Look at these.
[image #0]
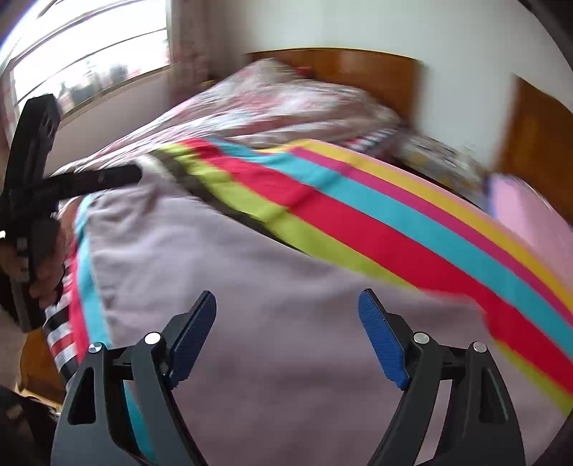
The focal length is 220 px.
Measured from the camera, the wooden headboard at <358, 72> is 44.2 inches away.
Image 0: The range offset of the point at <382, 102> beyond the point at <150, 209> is 34.1 inches.
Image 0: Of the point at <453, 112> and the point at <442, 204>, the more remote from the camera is the point at <453, 112>.
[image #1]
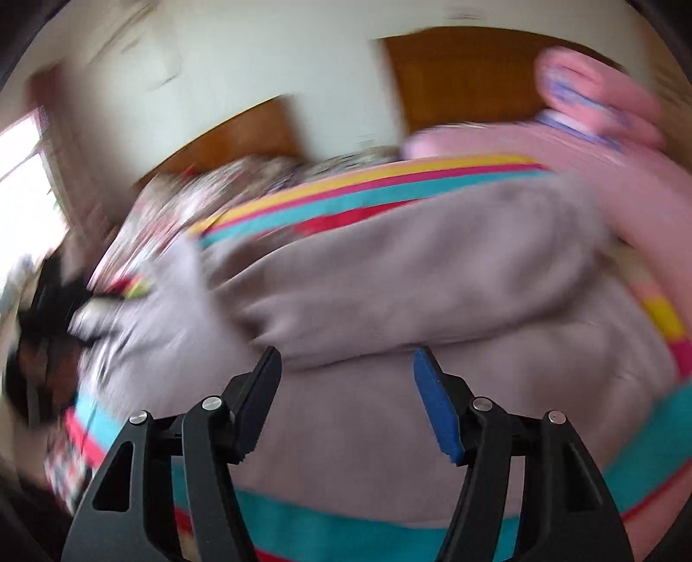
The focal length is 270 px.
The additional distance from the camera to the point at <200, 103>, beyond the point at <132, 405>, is 41.5 inches.
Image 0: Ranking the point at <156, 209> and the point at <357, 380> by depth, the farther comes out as the point at <156, 209>.
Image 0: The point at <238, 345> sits 6.9 inches from the camera.
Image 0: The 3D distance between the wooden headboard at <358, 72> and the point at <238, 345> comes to 63.9 inches.
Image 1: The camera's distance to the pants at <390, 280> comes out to 8.5 inches.
